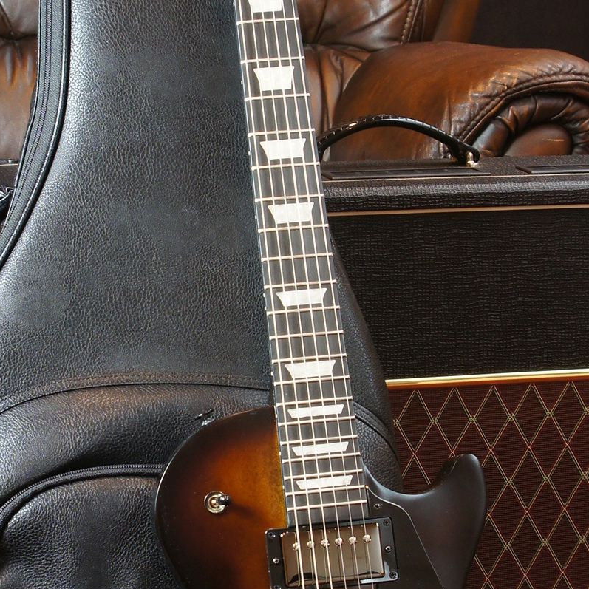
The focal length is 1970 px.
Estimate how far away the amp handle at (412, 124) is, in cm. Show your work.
Edges: (317, 142), (479, 152)
Physical size ~ 15.5 cm
Size in the image = sqrt((479 - 317)**2 + (152 - 142)**2) = 162 px
Depth = focal length * physical size / size in the image = 1970 * 15.5 / 162 = 188.5 cm
